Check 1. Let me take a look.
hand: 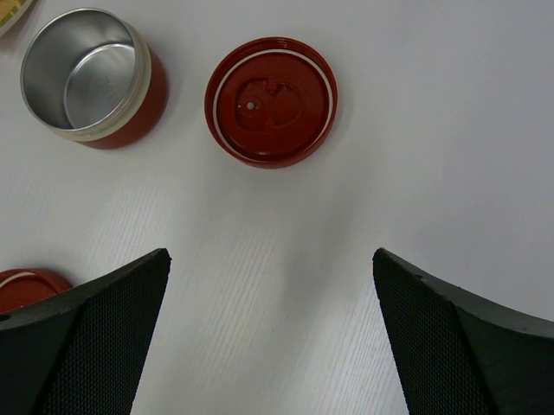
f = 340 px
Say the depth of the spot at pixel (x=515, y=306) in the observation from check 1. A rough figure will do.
About 26 centimetres.
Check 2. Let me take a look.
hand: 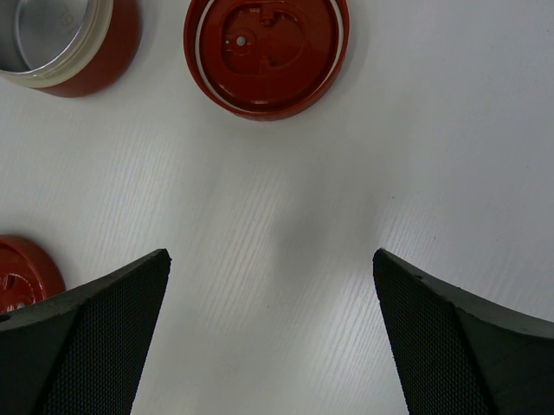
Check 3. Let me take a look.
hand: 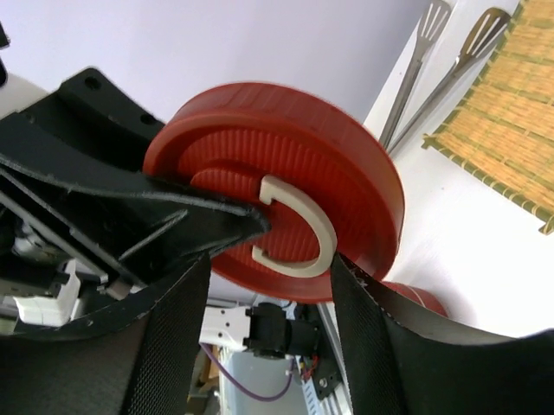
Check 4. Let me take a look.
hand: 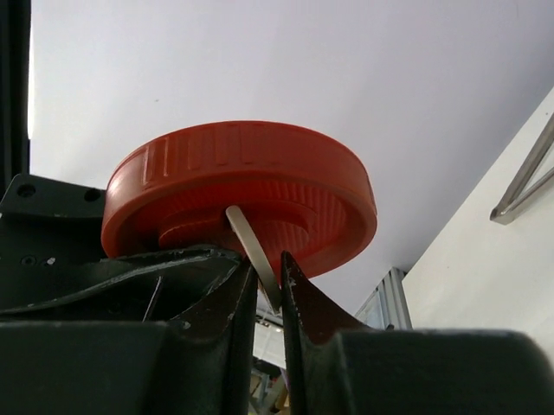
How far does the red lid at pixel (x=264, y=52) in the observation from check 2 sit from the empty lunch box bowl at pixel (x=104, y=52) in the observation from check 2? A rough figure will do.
About 11 centimetres.
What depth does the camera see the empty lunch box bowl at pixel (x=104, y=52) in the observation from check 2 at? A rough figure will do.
About 24 centimetres.
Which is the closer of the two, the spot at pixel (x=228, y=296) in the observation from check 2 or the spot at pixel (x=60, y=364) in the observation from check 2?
The spot at pixel (x=60, y=364) in the observation from check 2.
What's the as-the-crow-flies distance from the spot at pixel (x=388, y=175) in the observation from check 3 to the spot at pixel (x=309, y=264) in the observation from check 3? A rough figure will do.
About 5 centimetres.
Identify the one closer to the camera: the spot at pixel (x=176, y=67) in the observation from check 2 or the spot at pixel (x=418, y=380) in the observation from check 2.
The spot at pixel (x=418, y=380) in the observation from check 2.
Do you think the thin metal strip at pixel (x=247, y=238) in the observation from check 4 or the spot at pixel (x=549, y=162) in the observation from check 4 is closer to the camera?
The thin metal strip at pixel (x=247, y=238) in the observation from check 4.
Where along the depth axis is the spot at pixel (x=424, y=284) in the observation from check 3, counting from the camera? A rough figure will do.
About 44 centimetres.
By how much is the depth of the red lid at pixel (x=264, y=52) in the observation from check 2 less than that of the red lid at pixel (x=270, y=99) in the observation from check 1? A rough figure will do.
6 centimetres.
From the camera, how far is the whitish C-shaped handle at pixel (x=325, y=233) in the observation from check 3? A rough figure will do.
About 13 centimetres.
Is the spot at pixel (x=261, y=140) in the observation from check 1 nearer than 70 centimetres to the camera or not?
Yes.
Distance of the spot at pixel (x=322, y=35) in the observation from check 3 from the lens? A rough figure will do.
About 63 centimetres.
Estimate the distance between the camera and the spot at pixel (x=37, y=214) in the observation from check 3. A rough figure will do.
About 16 centimetres.
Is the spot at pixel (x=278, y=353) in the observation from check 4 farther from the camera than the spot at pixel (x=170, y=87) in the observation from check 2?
Yes.
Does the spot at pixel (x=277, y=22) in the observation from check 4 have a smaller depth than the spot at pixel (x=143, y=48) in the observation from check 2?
No.
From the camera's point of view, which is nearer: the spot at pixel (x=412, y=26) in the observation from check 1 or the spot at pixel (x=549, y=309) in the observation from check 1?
The spot at pixel (x=549, y=309) in the observation from check 1.
